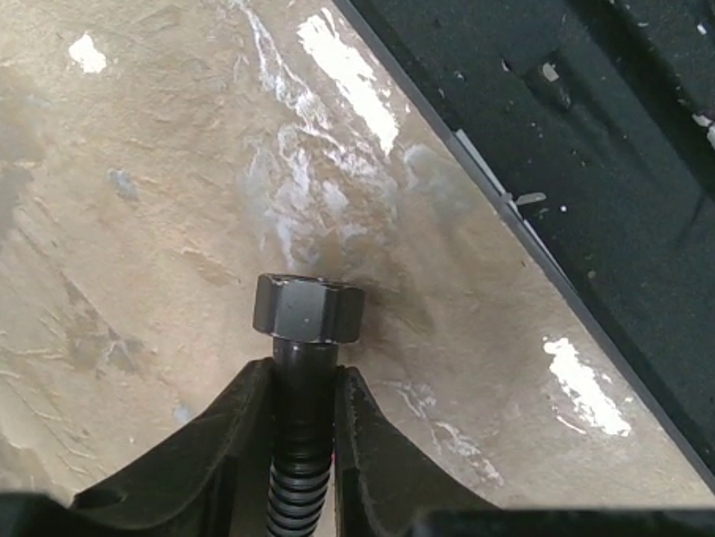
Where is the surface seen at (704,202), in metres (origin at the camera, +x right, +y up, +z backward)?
(0.078, 0.015, -0.141)

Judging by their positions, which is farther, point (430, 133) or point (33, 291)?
point (33, 291)

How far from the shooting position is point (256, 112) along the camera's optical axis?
14.3cm

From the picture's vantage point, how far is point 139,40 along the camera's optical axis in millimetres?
144

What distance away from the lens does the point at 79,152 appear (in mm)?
158

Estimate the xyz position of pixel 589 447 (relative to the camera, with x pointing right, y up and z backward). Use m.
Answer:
(0.056, -0.044, -0.150)

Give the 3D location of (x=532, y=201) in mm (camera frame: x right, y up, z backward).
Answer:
(42, 16, -150)

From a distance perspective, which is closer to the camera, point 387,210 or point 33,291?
point 387,210

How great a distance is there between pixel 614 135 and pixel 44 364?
17.2 centimetres

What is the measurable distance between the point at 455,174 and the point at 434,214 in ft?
0.033

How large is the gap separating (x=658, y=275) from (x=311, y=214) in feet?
0.277

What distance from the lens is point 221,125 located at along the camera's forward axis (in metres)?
0.146

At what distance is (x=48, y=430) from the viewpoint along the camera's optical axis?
196mm

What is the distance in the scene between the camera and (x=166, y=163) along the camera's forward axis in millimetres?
153

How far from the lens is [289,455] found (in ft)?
0.449

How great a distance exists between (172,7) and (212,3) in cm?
1.0

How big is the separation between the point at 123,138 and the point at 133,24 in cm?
2.7

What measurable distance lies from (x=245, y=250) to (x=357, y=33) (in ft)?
0.193

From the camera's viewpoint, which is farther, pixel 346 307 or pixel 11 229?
pixel 11 229

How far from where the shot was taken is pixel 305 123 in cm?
14.1

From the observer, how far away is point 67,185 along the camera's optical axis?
0.163 m
